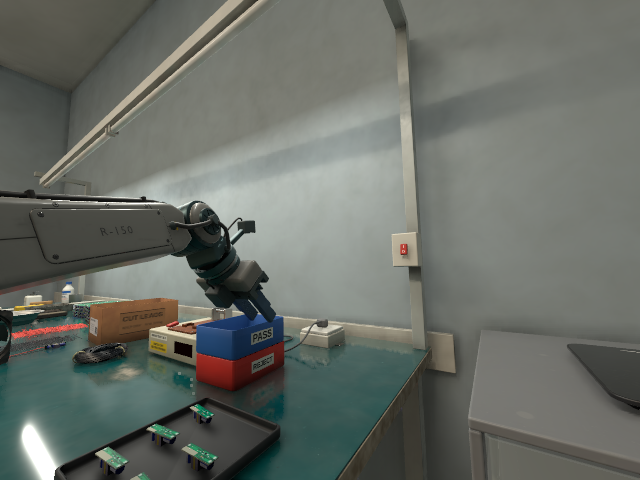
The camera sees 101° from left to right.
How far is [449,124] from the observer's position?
703 mm

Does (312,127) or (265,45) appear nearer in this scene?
(312,127)

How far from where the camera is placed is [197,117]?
1.360m

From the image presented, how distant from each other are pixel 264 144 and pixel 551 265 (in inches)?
38.98

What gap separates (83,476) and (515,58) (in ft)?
3.403

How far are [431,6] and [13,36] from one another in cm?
297.5

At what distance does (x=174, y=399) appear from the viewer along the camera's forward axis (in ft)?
1.382

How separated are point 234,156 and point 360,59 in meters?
0.638

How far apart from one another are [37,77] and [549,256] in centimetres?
383.0

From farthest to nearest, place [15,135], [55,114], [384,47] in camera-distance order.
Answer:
[55,114] > [15,135] > [384,47]

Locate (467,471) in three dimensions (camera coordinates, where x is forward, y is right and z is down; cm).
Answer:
(62.7, 34.9, 54.8)

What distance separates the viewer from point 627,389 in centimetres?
28.0

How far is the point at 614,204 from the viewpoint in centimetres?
52.7

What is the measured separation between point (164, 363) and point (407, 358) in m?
0.535

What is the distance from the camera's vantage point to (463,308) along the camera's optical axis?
65.6cm

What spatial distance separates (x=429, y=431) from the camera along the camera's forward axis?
0.677 metres

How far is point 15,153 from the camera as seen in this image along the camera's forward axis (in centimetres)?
226.0

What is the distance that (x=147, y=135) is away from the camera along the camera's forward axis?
1651mm

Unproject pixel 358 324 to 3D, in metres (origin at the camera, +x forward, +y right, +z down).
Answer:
(0.792, 0.115, 0.252)

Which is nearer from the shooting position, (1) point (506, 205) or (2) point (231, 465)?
(2) point (231, 465)

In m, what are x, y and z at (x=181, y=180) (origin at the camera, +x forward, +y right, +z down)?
(1.401, -0.732, -0.314)

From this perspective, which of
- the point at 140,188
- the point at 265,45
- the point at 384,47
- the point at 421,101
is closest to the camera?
the point at 421,101

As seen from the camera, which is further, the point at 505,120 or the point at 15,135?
the point at 15,135
